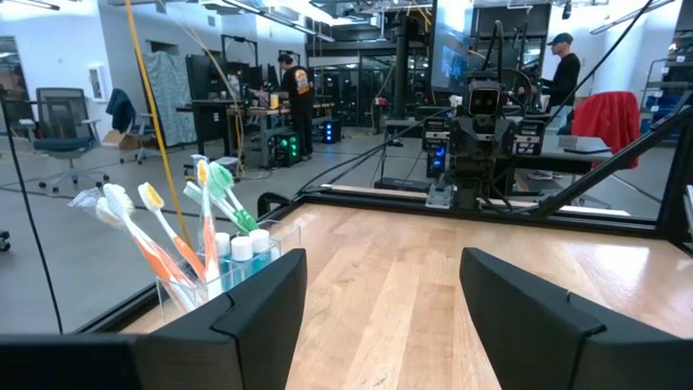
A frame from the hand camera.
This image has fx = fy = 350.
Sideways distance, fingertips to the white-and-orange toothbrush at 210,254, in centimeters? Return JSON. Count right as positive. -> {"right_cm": -15.6}
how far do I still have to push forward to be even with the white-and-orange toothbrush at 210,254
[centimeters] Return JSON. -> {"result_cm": 22.8}
